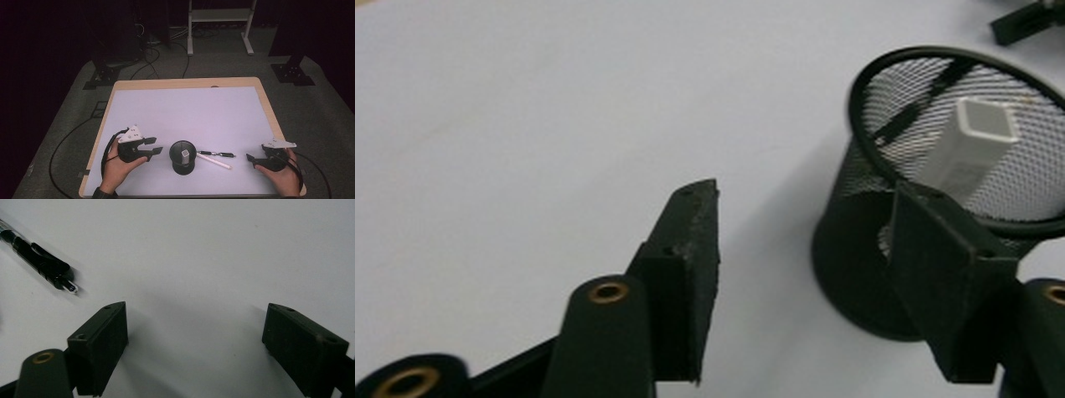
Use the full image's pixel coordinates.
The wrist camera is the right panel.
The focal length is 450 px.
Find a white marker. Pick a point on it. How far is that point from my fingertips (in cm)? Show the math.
Where the fingertips would meet: at (805, 215), depth ≈ 11.4 cm
White marker: at (969, 145), depth ≈ 15.7 cm
Forward = object depth - fingertip depth = 15.7 - 11.4 = 4.3 cm
Right of the fingertips ≈ 6.1 cm
Down from the fingertips ≈ -2.2 cm
Distance = sqrt(forward^2 + right^2 + down^2) = sqrt(4.3^2 + 6.1^2 + (-2.2)^2) = 7.8 cm
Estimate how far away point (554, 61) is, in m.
0.30
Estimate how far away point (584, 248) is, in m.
0.22
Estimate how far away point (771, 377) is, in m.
0.19
